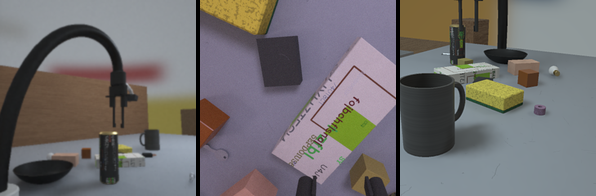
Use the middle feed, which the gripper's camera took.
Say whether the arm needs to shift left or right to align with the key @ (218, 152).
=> left
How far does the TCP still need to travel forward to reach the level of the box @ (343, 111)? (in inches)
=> 4.0 inches
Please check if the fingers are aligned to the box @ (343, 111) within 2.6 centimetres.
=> yes
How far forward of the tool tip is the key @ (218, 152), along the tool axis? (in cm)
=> 13.6 centimetres
